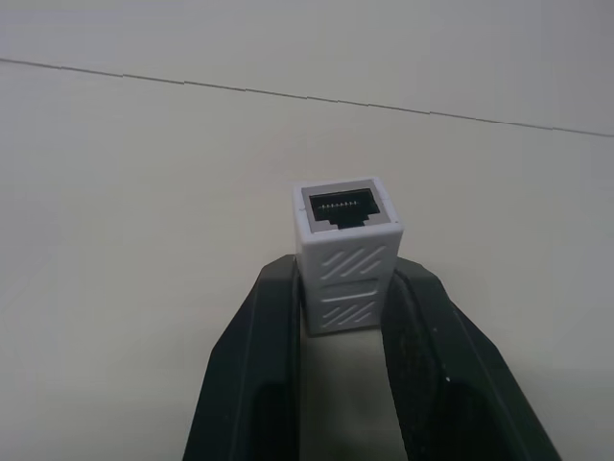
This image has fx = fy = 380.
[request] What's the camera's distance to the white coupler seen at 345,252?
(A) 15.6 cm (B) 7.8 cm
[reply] B
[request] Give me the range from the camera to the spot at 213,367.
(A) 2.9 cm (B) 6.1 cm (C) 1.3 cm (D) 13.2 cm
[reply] B
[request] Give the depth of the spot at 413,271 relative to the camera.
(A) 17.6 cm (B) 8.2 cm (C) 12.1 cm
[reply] B
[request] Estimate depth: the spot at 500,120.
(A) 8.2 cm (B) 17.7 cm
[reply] B
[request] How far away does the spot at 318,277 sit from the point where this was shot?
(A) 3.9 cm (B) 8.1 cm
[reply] B
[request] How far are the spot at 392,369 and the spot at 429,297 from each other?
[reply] 1.9 cm
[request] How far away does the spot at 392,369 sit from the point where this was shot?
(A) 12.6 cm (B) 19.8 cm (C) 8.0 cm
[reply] C
